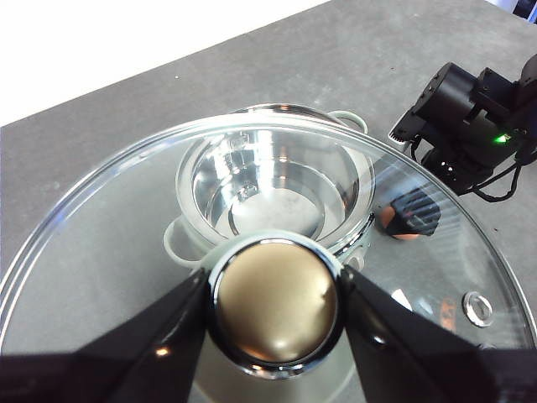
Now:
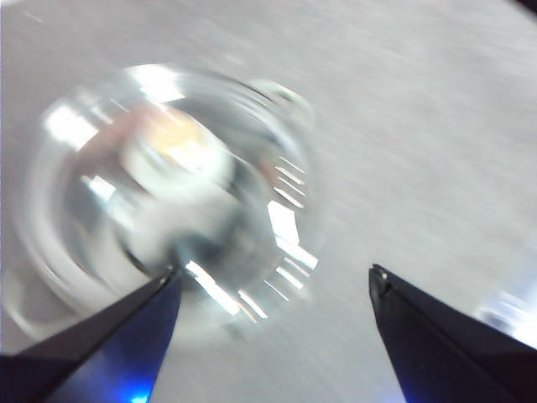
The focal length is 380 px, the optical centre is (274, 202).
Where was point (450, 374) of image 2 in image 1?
on the gripper
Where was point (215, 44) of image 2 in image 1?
[302, 90]
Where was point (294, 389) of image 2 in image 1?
hidden
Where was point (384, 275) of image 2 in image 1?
on the gripper
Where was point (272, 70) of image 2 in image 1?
[347, 107]
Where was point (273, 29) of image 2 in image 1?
[349, 78]
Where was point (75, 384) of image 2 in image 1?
on the gripper
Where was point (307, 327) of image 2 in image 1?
hidden
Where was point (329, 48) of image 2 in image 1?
[396, 90]
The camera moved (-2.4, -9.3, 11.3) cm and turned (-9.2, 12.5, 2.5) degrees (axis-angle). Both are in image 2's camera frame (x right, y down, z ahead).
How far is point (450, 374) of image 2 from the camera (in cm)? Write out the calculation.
Match in image 1: it moves with the camera, so can't triangulate
Depth ≈ 8.4 cm
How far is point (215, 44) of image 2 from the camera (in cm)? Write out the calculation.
Match in image 1: (302, 90)
Lens distortion: small
Corrected for the turn = (302, 90) rotated by (9.2, -12.5, -2.5) degrees = (211, 19)
Parallax in y = 19 − 44 = -25 px
Pixels from centre = 19 − 202 = -183 px
Depth = (focal length × move down − pixels from centre × move ahead) ÷ parallax = (380 × (-9.3) − (-183) × 11.3) ÷ (-25) = (-3534 − (-2067.9)) ÷ (-25) = -1466.1 ÷ (-25) = 58.6 cm
